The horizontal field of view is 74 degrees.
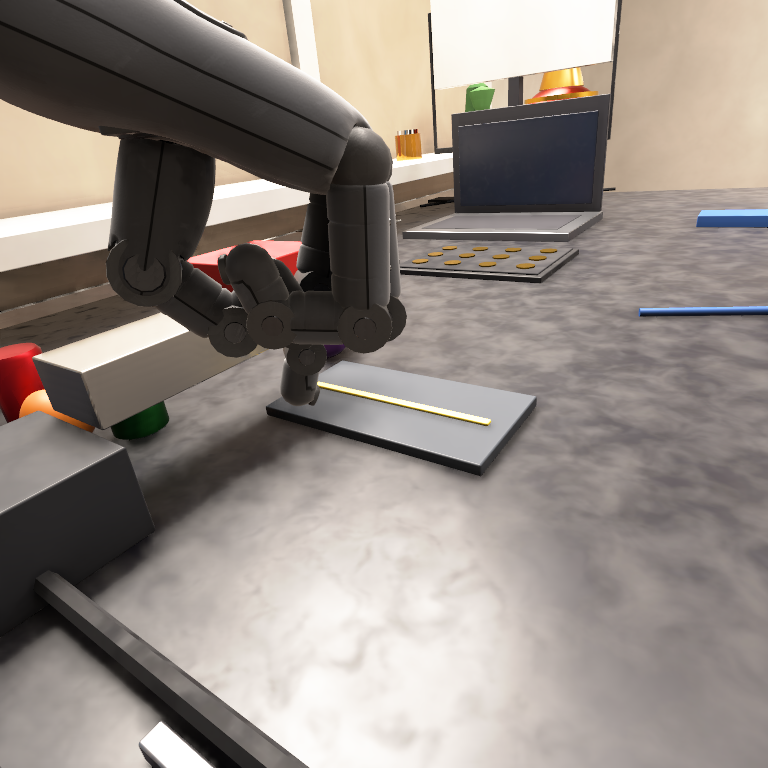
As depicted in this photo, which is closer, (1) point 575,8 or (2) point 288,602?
(2) point 288,602

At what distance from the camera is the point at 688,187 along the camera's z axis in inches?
143.29

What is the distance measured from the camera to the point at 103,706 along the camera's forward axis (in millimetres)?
282

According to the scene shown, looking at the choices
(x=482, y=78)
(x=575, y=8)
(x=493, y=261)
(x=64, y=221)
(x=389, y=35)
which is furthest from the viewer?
(x=389, y=35)

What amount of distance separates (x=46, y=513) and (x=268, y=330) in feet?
0.938

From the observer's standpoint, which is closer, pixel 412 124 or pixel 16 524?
pixel 16 524

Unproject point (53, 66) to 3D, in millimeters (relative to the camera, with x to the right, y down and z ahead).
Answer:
(-70, -67, 108)

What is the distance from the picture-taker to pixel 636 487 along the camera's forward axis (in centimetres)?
40.5

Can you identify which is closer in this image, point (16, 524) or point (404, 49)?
point (16, 524)

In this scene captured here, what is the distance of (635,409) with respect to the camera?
512 millimetres

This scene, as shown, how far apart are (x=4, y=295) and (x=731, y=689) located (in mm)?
1472

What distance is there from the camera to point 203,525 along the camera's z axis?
0.413 meters

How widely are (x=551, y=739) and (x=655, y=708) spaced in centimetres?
5.6

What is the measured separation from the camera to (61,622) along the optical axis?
1.107 ft

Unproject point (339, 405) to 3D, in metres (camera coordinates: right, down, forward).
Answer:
(-0.048, 0.023, 0.555)

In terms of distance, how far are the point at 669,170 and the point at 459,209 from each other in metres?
2.800

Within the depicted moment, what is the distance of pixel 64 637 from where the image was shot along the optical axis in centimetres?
32.6

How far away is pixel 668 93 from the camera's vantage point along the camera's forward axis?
3489 mm

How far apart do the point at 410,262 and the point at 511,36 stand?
3.628 ft

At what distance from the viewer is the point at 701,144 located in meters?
3.501

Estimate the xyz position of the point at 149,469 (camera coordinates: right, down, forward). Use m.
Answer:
(-0.228, 0.083, 0.497)

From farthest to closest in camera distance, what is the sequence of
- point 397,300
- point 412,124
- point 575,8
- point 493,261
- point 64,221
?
point 412,124, point 575,8, point 493,261, point 64,221, point 397,300

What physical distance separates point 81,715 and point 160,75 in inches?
12.55
